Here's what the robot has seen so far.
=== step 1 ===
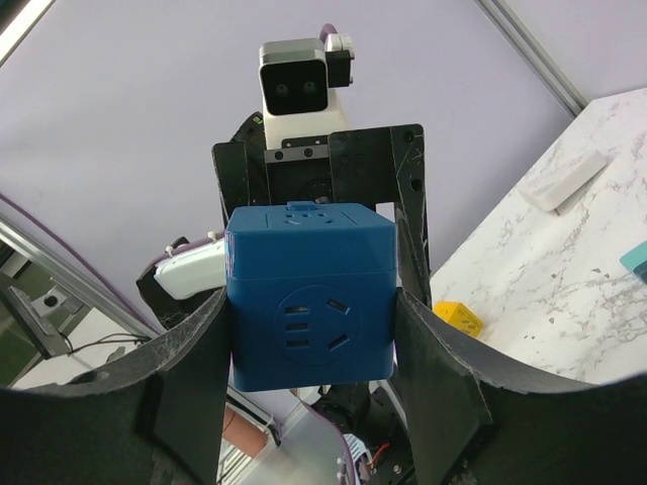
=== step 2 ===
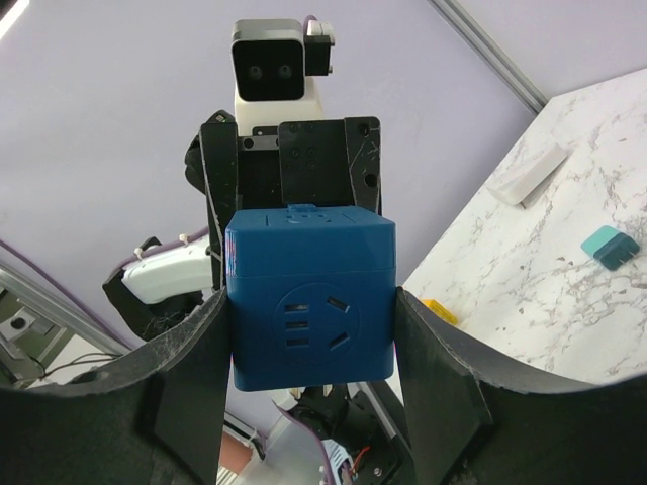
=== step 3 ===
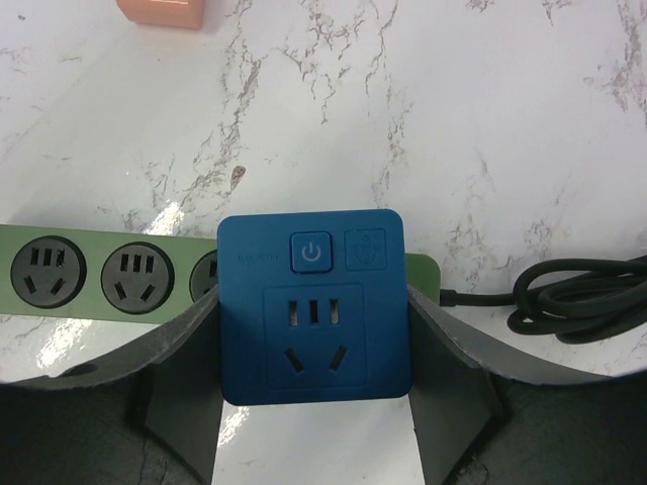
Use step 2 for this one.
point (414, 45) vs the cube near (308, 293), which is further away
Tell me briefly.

Of point (414, 45) and the cube near (308, 293), the more distant from the viewpoint is point (414, 45).

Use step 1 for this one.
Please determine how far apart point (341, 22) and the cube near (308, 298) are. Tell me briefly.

As the crow flies, point (341, 22) to the cube near (308, 298) is 83 centimeters.

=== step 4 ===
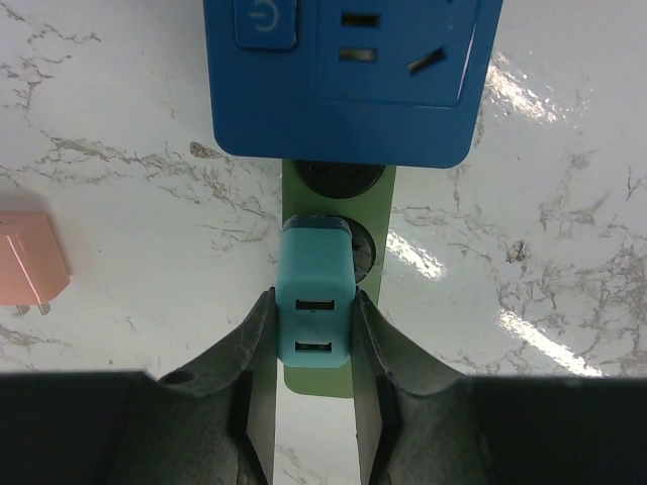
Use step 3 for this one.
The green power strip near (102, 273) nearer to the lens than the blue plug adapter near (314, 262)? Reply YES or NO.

NO

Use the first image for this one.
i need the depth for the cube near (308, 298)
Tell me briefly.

The camera is separated from the cube near (308, 298) by 13 centimeters.

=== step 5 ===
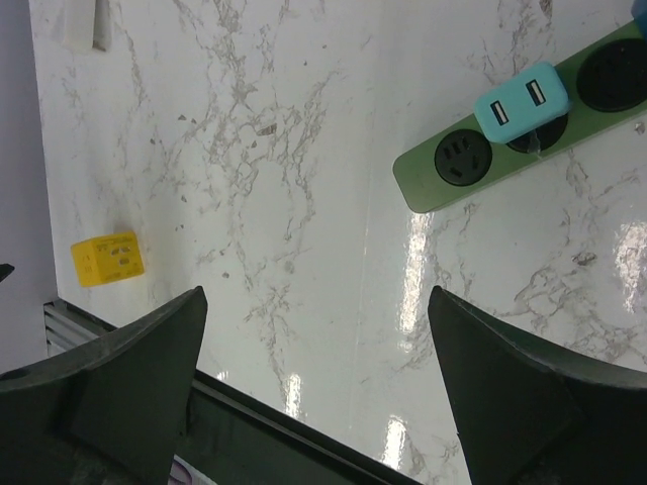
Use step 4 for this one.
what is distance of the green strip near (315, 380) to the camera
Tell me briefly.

The green strip near (315, 380) appears at a camera distance of 21 centimeters.

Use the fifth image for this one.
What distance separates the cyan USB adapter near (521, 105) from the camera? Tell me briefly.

The distance between the lens and the cyan USB adapter near (521, 105) is 20 centimeters.

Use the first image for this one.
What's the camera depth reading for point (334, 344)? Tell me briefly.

The estimated depth of point (334, 344) from the camera is 14 centimeters.

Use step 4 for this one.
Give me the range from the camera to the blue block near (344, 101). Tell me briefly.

From the lens, the blue block near (344, 101) is about 8 centimeters away.

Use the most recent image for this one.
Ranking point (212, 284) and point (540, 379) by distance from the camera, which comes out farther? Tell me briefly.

Of point (212, 284) and point (540, 379), the one sitting further away is point (212, 284).

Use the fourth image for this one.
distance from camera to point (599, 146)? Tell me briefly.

The distance from the camera to point (599, 146) is 17 centimeters.

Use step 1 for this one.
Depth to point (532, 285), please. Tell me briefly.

Point (532, 285) lies at roughly 61 centimeters from the camera.

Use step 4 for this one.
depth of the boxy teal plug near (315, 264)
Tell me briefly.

In camera coordinates, the boxy teal plug near (315, 264) has a depth of 13 centimeters.

